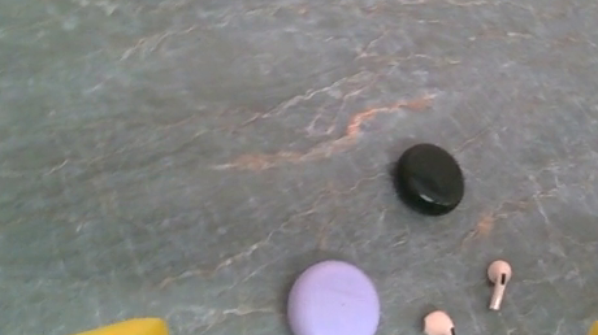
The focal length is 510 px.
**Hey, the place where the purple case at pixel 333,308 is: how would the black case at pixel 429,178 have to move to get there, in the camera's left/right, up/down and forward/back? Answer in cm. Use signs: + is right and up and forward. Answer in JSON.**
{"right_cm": -5.6, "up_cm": -6.2, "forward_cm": -7.0}

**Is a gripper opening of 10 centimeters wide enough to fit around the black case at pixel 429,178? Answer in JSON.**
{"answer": true}

